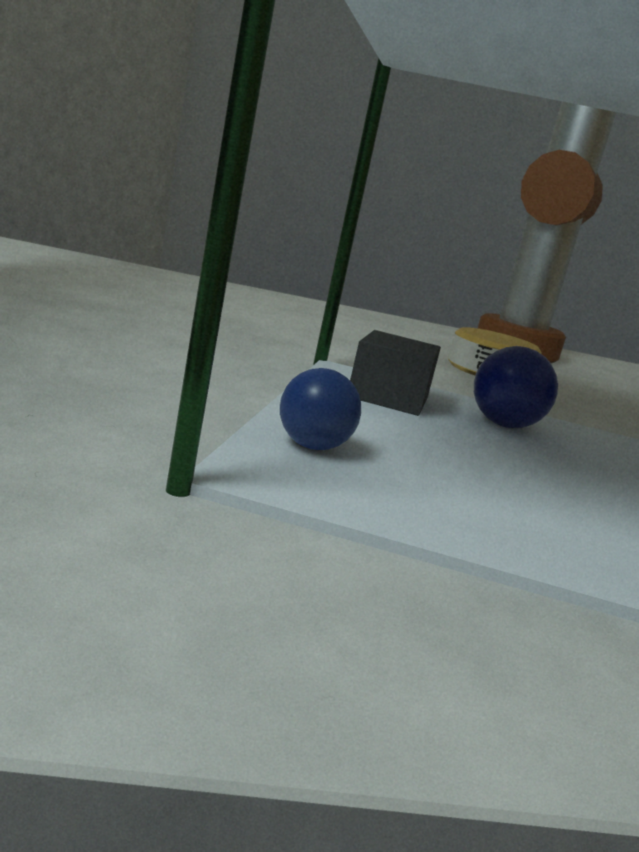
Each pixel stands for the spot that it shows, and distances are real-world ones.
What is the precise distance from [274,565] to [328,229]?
407.4cm

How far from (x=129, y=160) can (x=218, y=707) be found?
14.895 feet

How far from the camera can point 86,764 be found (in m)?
0.17

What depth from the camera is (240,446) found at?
376 mm

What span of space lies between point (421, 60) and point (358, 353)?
19.6 centimetres

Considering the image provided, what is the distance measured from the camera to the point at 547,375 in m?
0.50

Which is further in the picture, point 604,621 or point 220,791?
point 604,621

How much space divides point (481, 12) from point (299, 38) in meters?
4.21

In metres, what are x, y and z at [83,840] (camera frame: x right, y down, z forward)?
(-0.055, 0.097, 0.176)

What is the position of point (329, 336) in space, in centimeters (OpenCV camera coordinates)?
(0.8, -7.1, 59.9)

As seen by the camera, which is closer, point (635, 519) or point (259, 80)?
point (259, 80)

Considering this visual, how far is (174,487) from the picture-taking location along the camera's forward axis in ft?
1.04

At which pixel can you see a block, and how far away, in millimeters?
[394, 371], 499 millimeters

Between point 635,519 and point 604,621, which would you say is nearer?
point 604,621

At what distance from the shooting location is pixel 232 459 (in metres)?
0.36

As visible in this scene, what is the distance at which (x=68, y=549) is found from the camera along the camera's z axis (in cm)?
25.9

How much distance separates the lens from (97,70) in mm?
3926

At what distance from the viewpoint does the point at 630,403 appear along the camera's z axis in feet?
2.42
